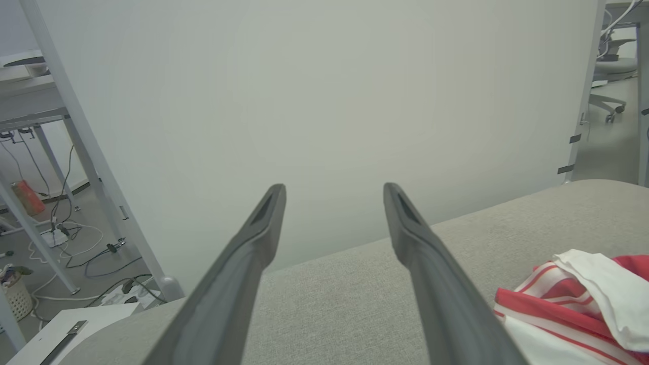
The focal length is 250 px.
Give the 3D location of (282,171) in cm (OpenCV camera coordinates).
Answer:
(-9.4, -0.7, 55.6)

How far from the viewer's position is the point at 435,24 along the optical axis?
0.495m

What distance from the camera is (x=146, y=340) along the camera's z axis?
31.5cm

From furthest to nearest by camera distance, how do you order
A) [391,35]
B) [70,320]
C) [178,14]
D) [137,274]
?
[137,274], [70,320], [391,35], [178,14]

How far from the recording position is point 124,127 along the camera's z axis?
472mm

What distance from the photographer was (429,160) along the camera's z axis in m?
0.607

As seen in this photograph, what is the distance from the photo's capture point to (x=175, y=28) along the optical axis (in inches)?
16.86

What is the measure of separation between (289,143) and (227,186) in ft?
0.555

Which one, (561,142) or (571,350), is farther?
(561,142)

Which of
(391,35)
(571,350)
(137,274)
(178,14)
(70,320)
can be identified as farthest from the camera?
(137,274)

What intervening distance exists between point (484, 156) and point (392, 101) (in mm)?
308

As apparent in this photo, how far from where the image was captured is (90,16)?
400 millimetres

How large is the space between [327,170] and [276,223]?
486mm

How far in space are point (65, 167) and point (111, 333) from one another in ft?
8.523

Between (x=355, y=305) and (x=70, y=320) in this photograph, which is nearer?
(x=355, y=305)

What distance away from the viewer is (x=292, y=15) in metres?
0.450

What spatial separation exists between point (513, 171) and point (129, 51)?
930 mm

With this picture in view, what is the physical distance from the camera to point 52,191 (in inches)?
73.71

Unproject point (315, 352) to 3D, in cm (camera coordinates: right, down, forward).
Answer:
(-0.9, 19.2, 26.1)

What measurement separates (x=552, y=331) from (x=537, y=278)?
0.060 metres

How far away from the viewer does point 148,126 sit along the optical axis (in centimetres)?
47.9

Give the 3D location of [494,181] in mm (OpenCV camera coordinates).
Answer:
(469, 20, 666)

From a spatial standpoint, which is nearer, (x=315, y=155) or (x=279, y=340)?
(x=279, y=340)
